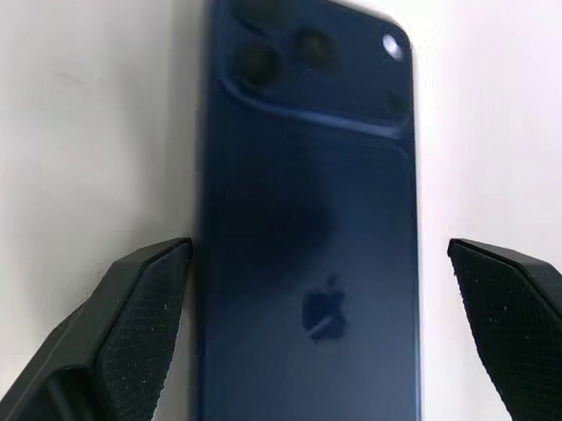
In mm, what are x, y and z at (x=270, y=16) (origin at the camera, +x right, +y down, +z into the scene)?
(-3, -52, 101)

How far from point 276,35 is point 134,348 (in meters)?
0.083

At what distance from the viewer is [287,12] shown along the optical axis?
0.103m

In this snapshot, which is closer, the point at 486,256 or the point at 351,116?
the point at 486,256

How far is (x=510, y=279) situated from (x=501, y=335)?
1.2 centimetres

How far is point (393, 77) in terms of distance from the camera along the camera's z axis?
0.122 metres

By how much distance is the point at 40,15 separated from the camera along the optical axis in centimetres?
9.1

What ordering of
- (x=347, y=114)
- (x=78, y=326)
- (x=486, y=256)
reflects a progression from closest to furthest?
(x=78, y=326), (x=486, y=256), (x=347, y=114)

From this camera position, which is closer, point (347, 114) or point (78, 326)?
point (78, 326)

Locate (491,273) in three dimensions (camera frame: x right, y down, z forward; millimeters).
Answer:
(46, 14, 80)

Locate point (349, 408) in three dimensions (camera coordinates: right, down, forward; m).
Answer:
(0.019, 0.055, 0.102)

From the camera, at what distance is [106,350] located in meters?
0.058

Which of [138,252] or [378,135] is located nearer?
[138,252]

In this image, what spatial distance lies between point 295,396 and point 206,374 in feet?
0.081

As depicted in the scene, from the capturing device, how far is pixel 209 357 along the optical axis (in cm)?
8.5

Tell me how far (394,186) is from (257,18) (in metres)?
0.063

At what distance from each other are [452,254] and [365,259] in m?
0.024

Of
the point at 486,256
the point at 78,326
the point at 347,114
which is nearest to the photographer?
the point at 78,326

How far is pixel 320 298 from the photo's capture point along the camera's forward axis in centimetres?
10.1

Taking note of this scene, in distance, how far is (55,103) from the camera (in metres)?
0.091

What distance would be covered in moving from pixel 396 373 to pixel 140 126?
0.334ft

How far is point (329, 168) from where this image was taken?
0.352ft

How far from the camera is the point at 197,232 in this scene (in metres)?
0.094
